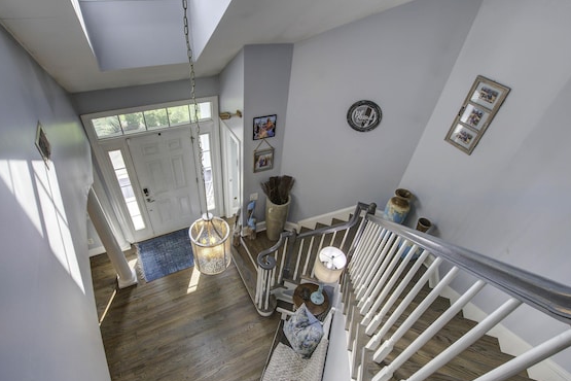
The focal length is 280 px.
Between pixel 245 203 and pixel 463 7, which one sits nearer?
pixel 463 7

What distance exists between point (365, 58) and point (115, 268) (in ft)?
14.2

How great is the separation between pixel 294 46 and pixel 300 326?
326 cm

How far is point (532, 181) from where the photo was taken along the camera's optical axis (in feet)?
7.71

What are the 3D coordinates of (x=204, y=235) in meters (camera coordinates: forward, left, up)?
(2.16, 0.65, -0.36)

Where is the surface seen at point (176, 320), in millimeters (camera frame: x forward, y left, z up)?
(3619, 1485, -1766)

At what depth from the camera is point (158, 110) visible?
156 inches

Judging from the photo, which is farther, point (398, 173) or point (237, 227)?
point (237, 227)

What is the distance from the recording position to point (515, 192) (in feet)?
8.09

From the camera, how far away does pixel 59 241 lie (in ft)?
5.35

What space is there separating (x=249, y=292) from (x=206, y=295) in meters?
0.64

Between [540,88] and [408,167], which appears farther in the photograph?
[408,167]

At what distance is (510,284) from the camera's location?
87 centimetres

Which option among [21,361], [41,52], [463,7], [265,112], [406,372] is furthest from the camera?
[265,112]

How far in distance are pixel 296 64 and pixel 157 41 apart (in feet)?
5.15

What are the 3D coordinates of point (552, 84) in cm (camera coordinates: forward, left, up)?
(225, -200, 79)

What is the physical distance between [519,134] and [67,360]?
141 inches

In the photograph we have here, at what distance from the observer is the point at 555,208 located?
2.17 metres

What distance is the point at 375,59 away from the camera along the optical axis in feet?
10.8

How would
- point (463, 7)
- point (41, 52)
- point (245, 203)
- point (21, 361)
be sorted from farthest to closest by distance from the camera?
point (245, 203), point (463, 7), point (41, 52), point (21, 361)

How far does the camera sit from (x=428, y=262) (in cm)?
317

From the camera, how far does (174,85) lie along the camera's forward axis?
384 centimetres

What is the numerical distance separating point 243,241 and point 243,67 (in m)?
2.69
